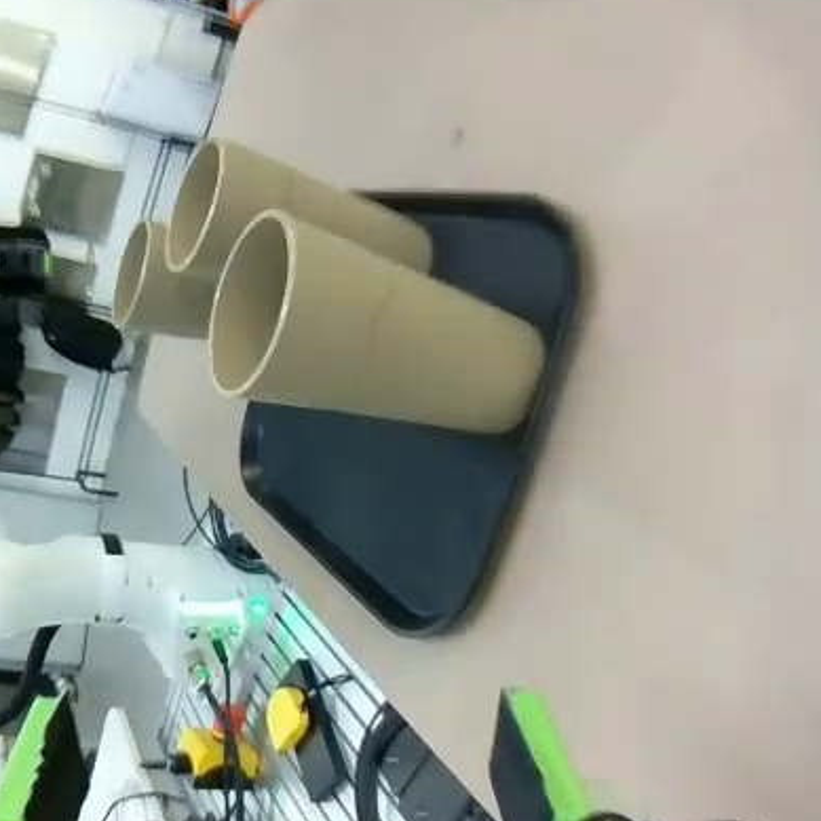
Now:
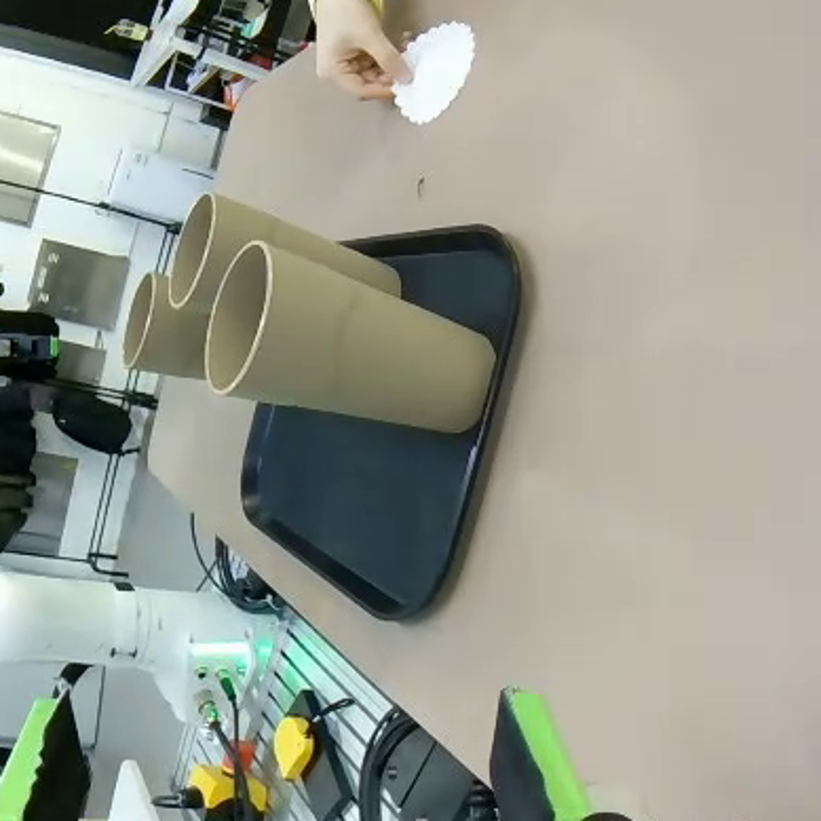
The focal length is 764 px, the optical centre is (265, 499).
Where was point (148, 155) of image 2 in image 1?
[147, 64]
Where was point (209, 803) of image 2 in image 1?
[199, 769]
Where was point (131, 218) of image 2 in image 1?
[127, 131]
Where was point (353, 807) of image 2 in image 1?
[348, 787]
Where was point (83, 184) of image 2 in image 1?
[78, 95]
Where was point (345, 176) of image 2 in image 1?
[366, 113]
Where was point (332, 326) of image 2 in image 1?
[364, 321]
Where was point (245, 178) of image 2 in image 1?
[255, 114]
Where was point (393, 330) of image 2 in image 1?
[434, 324]
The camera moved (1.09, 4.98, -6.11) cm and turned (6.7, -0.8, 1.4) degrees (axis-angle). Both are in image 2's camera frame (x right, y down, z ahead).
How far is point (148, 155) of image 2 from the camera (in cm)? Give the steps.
In image 1: (147, 64)
Lens distortion: too large to triangulate
Estimated depth ≈ 383.2 cm
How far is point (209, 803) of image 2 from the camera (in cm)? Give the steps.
In image 1: (199, 769)
Lens distortion: too large to triangulate
Estimated depth ≈ 88.7 cm
